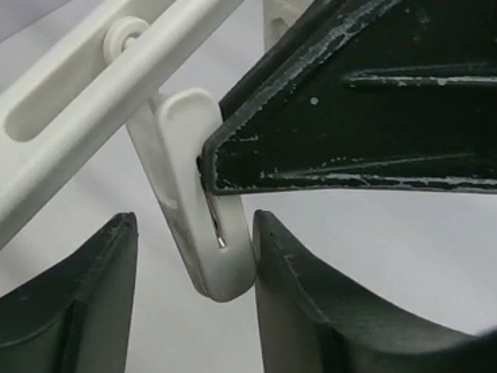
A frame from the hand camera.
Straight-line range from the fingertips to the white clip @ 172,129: 5 cm.
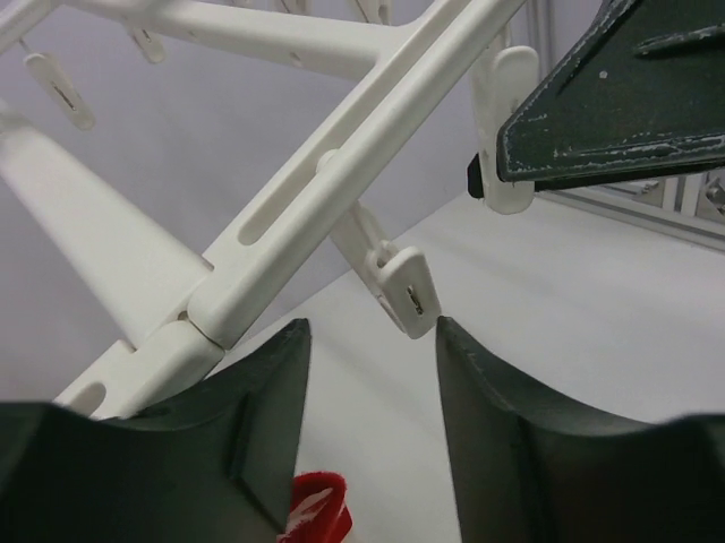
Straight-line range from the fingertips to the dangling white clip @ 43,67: 28 cm.
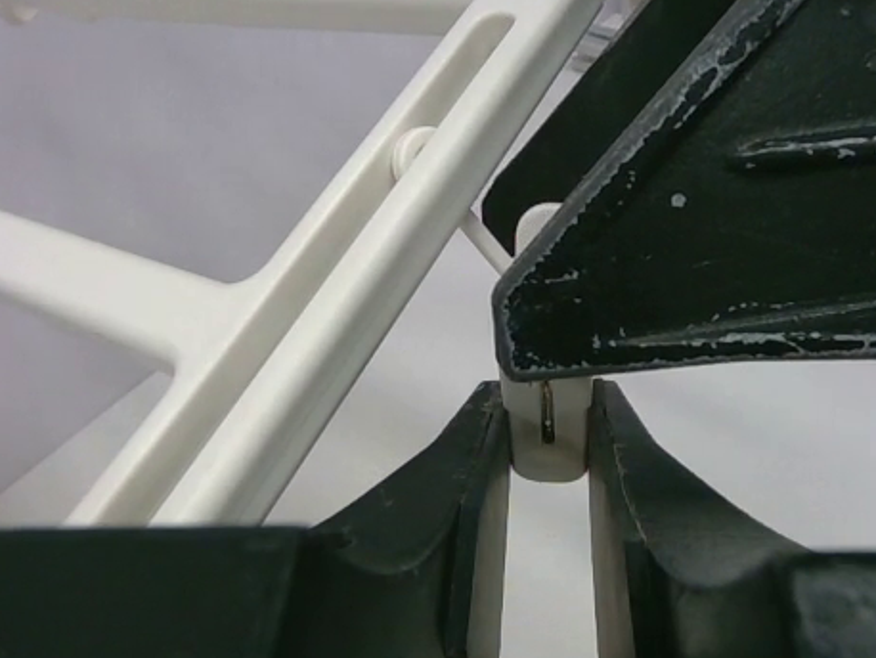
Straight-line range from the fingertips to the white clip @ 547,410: 2 cm.
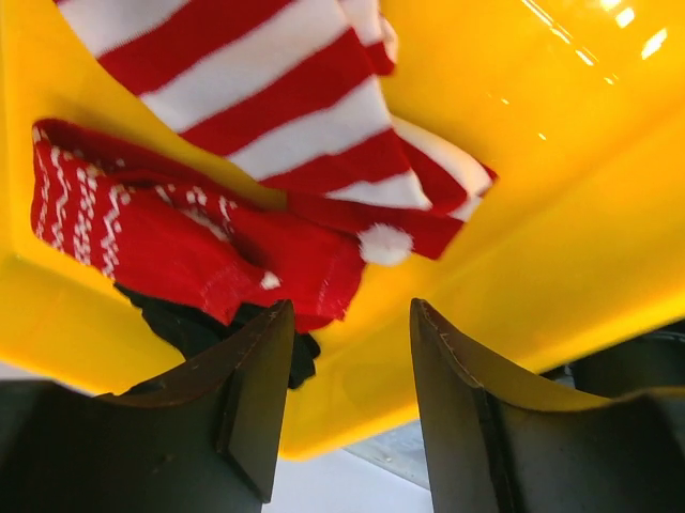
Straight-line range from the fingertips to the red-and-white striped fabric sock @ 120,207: 10 cm.
